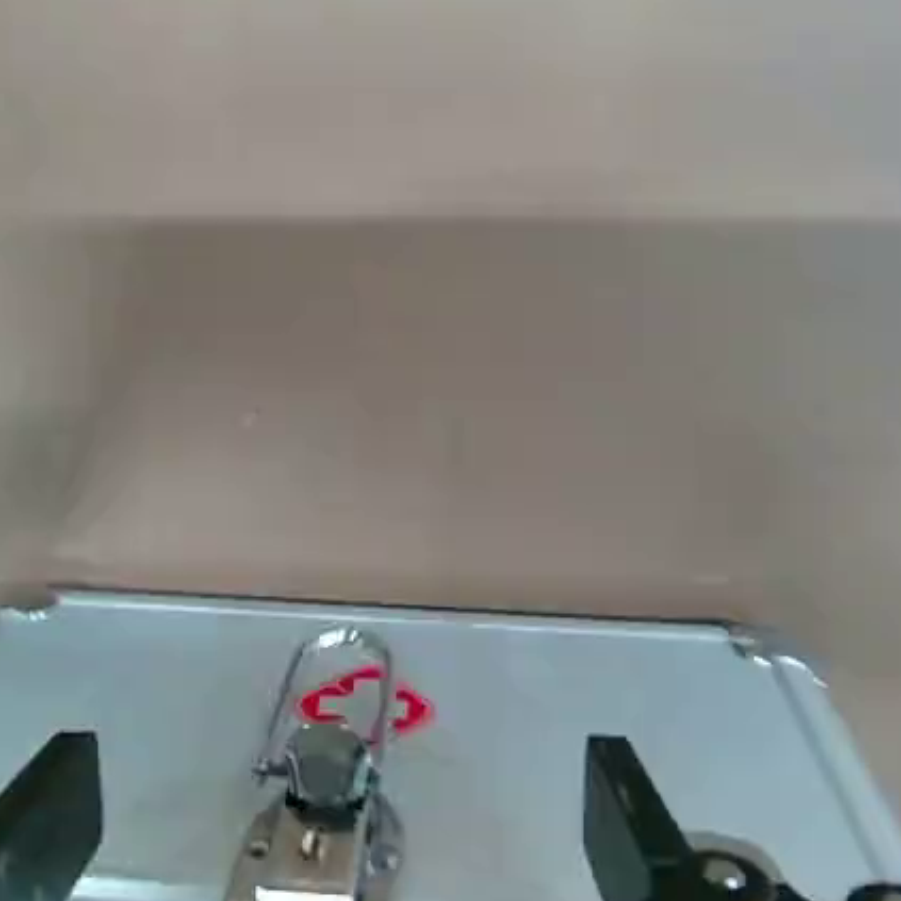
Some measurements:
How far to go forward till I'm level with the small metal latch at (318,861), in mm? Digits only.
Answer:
15
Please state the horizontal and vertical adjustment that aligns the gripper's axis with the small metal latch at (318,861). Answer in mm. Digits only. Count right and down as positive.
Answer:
[-8, 33]
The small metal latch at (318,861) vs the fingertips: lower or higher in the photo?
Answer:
lower
